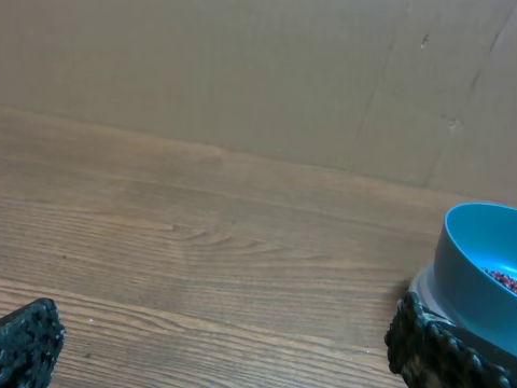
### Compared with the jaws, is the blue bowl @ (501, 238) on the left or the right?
right

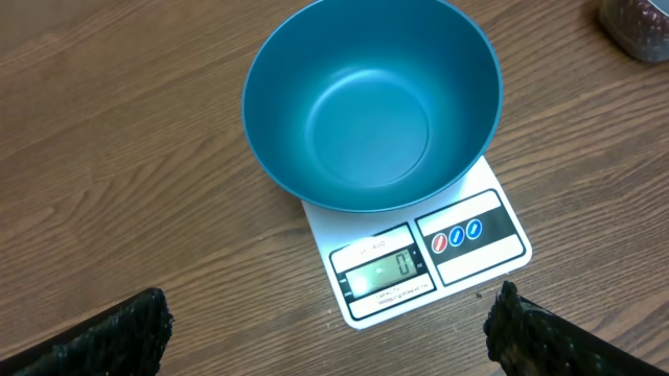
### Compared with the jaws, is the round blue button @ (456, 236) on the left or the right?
right

